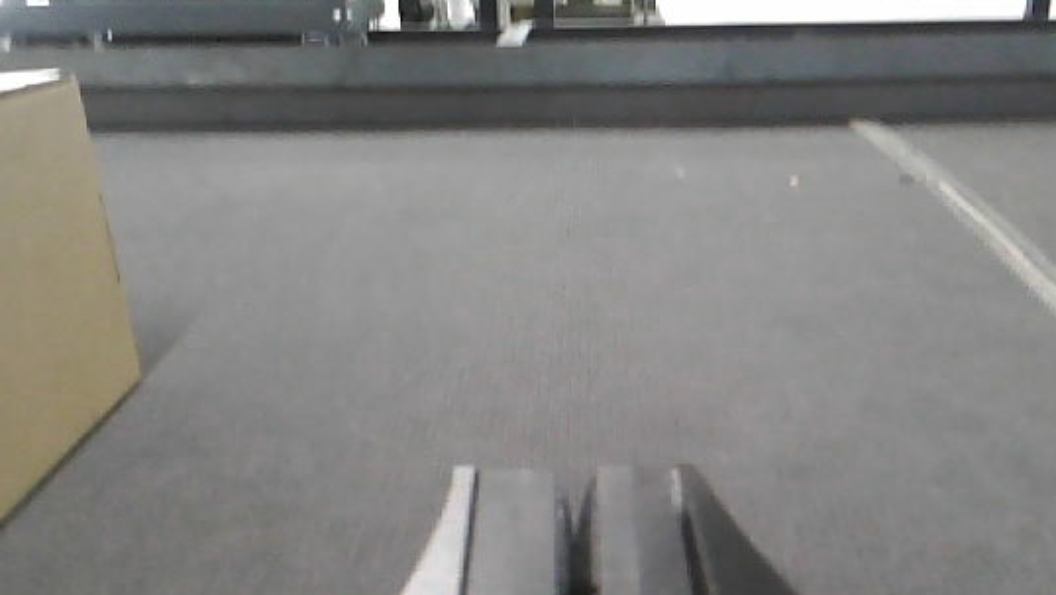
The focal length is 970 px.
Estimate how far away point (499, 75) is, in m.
0.994
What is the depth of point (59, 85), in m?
0.423
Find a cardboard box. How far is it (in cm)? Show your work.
Location: (36, 334)
Edge pixels: (38, 73), (38, 482)
Size in the image = 482 − 73 = 409 px
Real size ≈ 17.0 cm
Depth = focal length × real size ÷ size in the image = 970 × 17.0 ÷ 409 = 40.3 cm
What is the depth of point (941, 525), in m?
0.368
